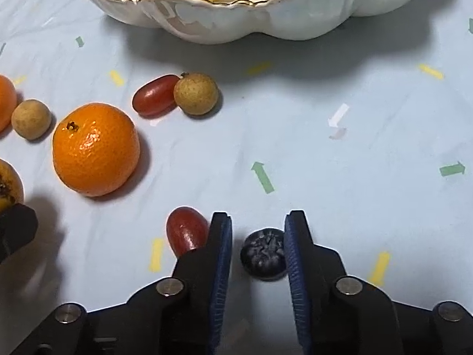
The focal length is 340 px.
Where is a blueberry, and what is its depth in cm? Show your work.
Pixel: (264, 255)
Opposite edges: (260, 229), (265, 281)
Apparent size = sqrt((265 - 260)^2 + (281 - 229)^2) = 52 px
Real size ≈ 2.1 cm
Depth = focal length * real size / apparent size = 340 * 2.1 / 52 = 13.7 cm
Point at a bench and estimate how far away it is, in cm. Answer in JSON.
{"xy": [363, 139], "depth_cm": 15.7}
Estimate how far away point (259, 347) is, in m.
0.115
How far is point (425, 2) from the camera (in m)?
0.200
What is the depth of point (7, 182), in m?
0.123
